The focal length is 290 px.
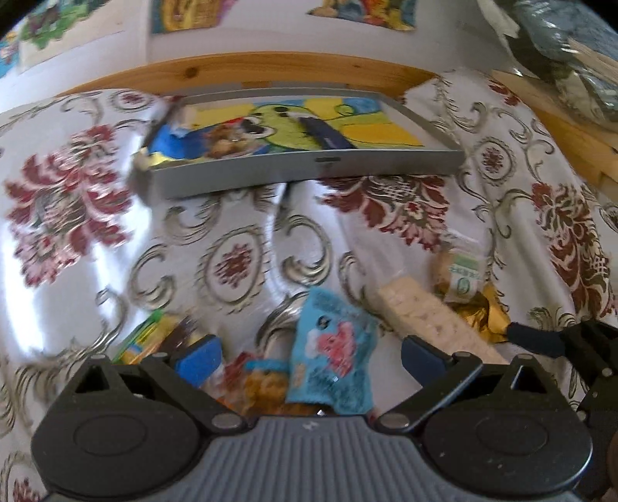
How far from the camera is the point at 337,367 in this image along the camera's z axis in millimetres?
179

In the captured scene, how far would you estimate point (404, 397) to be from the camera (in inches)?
6.93

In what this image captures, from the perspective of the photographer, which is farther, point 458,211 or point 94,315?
point 458,211

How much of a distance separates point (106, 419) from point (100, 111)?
36.2cm

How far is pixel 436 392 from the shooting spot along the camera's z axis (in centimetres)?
6.9

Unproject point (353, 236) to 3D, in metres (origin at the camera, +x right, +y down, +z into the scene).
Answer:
(0.037, -0.028, 0.249)

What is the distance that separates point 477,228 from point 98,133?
0.435 meters

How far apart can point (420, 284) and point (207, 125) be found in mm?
353

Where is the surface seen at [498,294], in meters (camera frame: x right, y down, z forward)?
(0.183, 0.026, 0.238)

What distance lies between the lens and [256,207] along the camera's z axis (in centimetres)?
25.4

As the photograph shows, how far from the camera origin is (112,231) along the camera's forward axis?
0.211m

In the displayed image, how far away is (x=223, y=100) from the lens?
0.394m

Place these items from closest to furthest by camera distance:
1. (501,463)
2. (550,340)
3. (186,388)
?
(501,463) → (186,388) → (550,340)

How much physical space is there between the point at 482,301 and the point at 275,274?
0.589 ft

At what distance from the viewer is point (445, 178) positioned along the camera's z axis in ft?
1.042

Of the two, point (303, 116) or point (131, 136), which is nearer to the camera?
point (131, 136)

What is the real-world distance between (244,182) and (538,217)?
32.5 centimetres

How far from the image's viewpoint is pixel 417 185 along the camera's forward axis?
28.8 centimetres

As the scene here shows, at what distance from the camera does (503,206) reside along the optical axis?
29.1cm

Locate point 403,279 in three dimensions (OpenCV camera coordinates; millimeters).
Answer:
(75, 9, 229)

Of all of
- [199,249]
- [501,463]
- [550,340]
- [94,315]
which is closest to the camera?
[501,463]

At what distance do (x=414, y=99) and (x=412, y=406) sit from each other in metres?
0.478
